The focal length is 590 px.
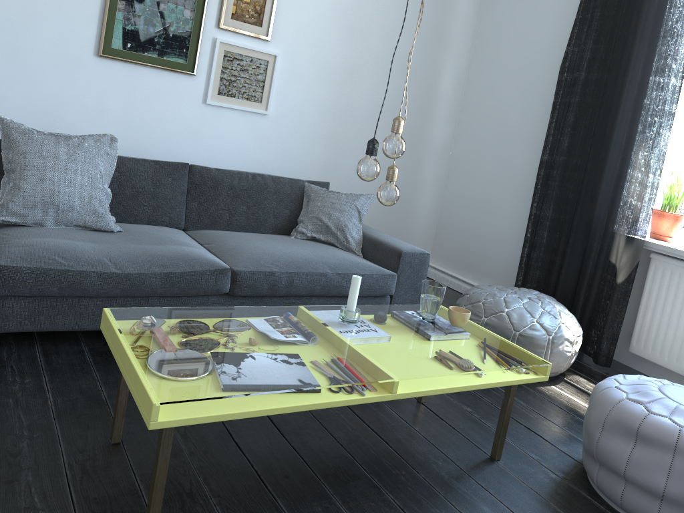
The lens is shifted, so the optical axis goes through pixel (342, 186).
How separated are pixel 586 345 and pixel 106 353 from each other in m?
2.66

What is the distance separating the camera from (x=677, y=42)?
3.18 meters

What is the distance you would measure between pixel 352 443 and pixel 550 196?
7.47 feet

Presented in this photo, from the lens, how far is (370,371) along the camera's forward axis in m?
10.5

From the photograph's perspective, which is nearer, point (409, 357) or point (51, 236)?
point (51, 236)

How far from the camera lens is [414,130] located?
4.55 meters

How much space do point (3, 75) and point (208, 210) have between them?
1.26m

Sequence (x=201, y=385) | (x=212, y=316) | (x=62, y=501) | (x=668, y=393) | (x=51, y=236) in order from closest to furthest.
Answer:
(x=62, y=501) < (x=668, y=393) < (x=51, y=236) < (x=201, y=385) < (x=212, y=316)

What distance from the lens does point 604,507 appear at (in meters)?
1.97

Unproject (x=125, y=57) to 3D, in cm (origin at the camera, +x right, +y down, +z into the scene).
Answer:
(-123, -73, 335)

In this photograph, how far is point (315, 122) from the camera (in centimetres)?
408

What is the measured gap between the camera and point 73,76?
3.24 metres

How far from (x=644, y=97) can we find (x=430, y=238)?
6.67ft

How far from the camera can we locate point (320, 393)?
1.62m

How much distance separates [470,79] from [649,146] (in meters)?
1.70

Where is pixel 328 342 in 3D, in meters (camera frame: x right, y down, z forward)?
(-0.26, 2.92, 11.01)

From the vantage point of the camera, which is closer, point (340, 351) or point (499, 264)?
point (499, 264)

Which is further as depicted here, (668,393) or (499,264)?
(499,264)

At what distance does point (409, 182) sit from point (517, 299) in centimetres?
171

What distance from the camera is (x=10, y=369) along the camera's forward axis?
83.8 inches

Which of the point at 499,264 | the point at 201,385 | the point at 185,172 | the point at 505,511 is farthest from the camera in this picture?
the point at 201,385

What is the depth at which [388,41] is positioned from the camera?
4277 millimetres

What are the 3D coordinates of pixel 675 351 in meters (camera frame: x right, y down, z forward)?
(1.82, 0.90, 3.20)
